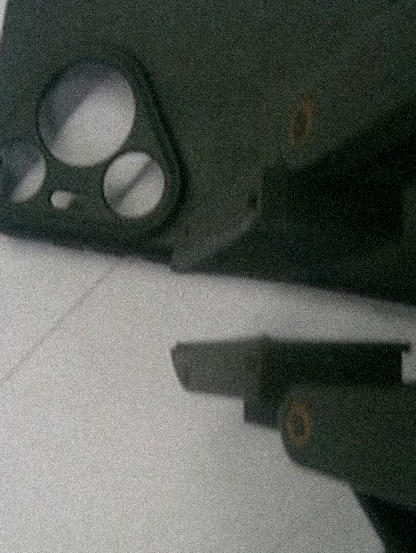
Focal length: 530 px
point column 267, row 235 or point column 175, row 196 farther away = point column 175, row 196
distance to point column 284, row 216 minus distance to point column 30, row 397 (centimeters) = -8.2
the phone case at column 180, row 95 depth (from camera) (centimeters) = 15.1
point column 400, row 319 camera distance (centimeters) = 14.2
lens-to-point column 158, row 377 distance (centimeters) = 15.2
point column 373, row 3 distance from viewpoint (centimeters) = 14.4
